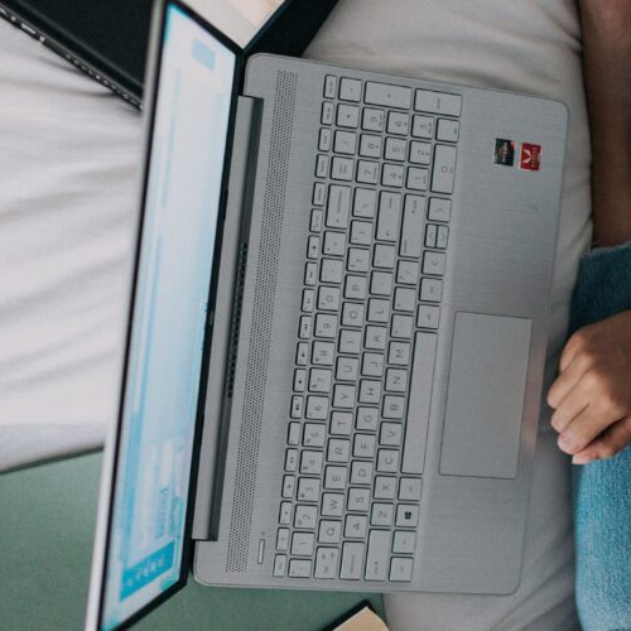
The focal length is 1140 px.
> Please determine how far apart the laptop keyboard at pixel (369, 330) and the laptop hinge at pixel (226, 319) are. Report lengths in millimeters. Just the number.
99
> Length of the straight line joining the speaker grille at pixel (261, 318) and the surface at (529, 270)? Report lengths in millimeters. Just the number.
192
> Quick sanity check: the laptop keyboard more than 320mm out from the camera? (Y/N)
Y
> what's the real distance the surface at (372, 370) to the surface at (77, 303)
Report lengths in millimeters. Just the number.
243
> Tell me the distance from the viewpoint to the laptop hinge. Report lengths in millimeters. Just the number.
752
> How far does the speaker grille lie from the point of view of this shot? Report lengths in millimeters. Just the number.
769
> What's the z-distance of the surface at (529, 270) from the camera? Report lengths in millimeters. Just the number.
807
